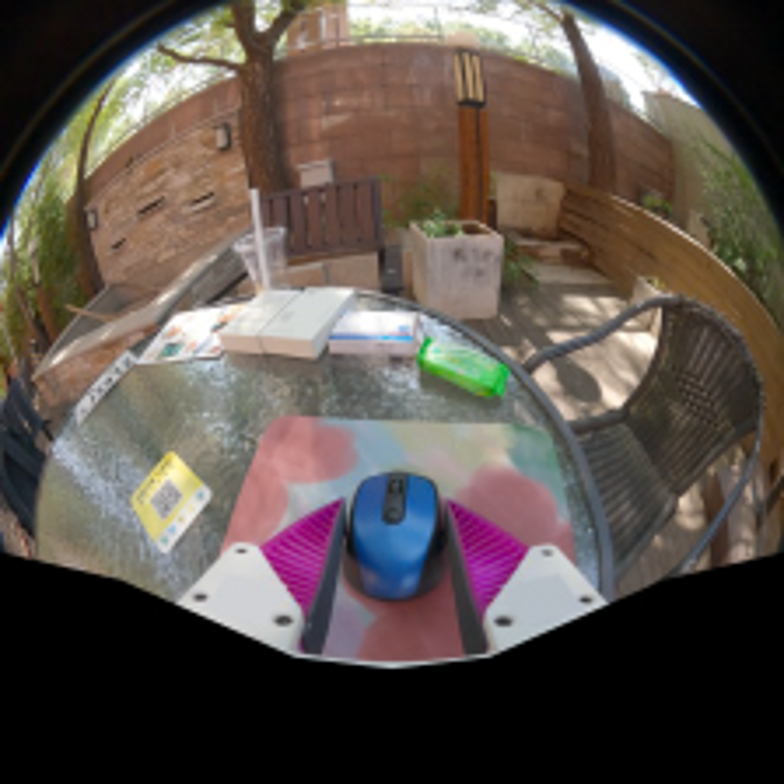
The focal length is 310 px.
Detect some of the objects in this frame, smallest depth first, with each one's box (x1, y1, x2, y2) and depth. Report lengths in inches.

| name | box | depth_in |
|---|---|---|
| yellow QR code card | [133, 452, 210, 553] | 8.5 |
| colorful mouse pad | [220, 416, 574, 662] | 8.7 |
| green plastic package | [416, 336, 511, 396] | 11.3 |
| white box | [329, 312, 424, 357] | 13.2 |
| white box | [262, 287, 354, 357] | 13.6 |
| white box | [217, 290, 298, 354] | 13.7 |
| clear plastic cup | [231, 228, 287, 294] | 15.5 |
| brown wooden bench | [259, 178, 385, 266] | 36.9 |
| stone planter | [410, 220, 504, 318] | 59.1 |
| stone planter | [497, 172, 567, 238] | 101.4 |

